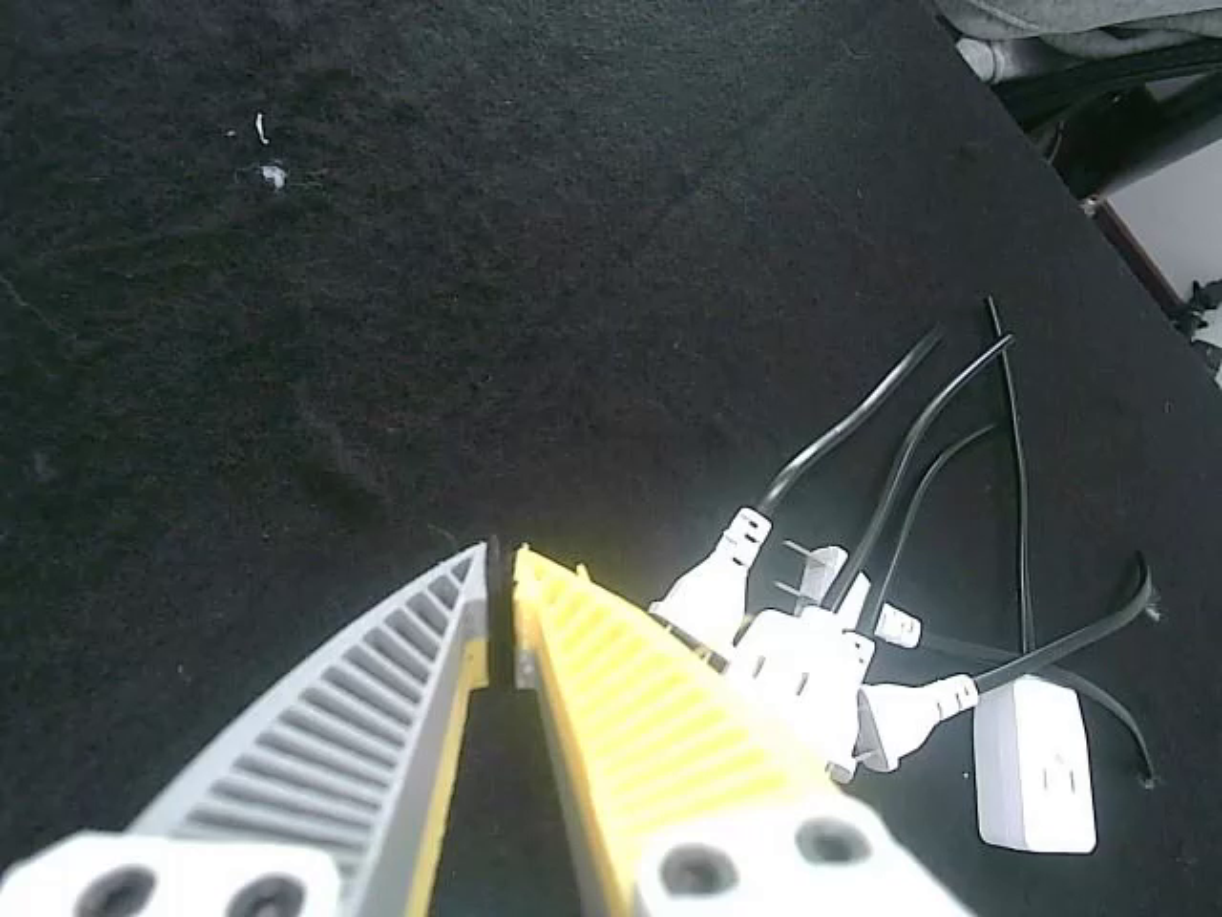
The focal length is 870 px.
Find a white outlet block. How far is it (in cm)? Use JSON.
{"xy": [1035, 763], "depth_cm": 25.1}
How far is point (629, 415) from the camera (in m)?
0.236
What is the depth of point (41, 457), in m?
0.174
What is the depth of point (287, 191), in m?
0.209
